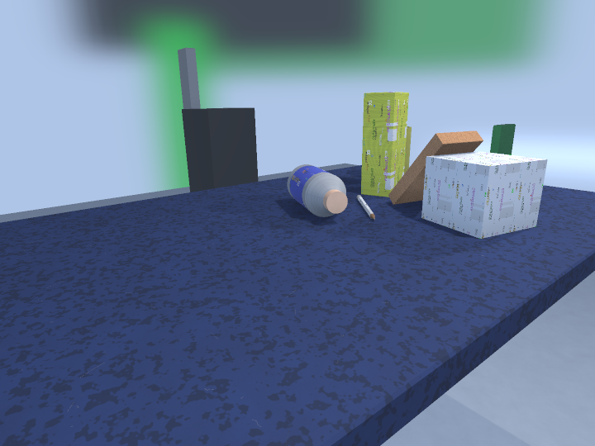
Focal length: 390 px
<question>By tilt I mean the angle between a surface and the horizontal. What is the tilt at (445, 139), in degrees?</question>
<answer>about 43 degrees</answer>
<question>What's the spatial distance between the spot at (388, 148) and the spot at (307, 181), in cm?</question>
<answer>about 18 centimetres</answer>
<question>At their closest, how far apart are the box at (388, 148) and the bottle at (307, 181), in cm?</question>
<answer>about 8 centimetres</answer>
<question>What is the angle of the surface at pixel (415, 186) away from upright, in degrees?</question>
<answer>about 42 degrees</answer>
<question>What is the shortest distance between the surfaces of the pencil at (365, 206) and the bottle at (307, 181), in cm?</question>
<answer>about 4 centimetres</answer>
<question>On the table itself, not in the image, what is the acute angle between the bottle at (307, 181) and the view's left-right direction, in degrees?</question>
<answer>about 74 degrees</answer>
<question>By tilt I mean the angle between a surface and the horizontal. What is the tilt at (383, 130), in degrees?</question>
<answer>about 90 degrees</answer>
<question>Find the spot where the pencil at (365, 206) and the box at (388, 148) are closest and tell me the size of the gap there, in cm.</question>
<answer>about 3 centimetres</answer>
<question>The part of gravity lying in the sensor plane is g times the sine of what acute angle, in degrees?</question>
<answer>about 73 degrees</answer>
